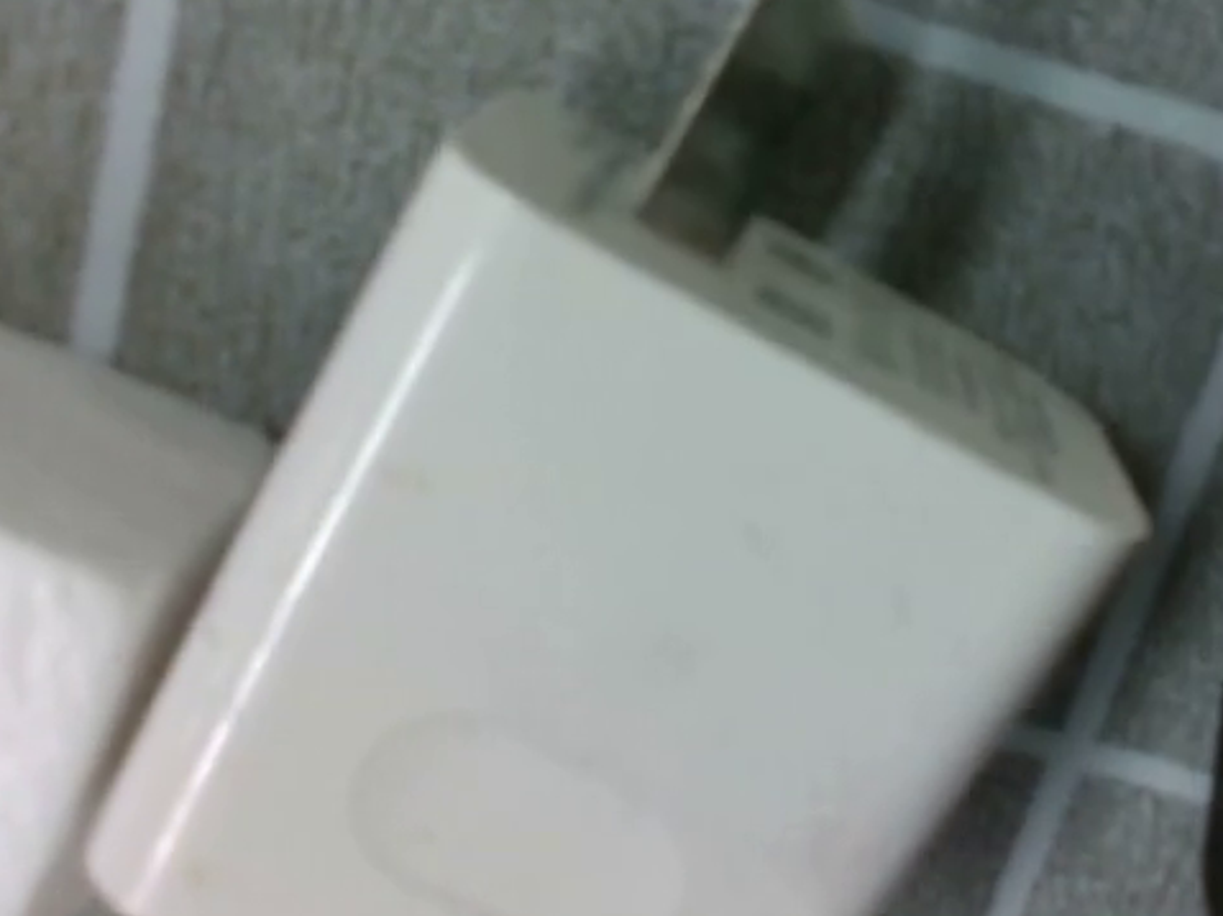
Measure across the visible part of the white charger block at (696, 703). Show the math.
Actual size ≈ 4.1 cm
Endpoints: (273, 474), (927, 829)
Apparent size = √((927 − 273)² + (829 − 474)²) = 744 px
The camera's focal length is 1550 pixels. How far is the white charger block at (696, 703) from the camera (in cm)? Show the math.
Depth = focal length × actual size ÷ apparent size = 1550 × 4.1 ÷ 744 = 8.5 cm
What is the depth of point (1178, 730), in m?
0.12
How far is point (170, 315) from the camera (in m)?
0.12
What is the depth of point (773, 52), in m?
0.09
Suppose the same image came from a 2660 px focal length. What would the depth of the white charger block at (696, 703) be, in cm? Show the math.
Depth = focal length × actual size ÷ apparent size = 2660 × 4.1 ÷ 744 = 14.7 cm
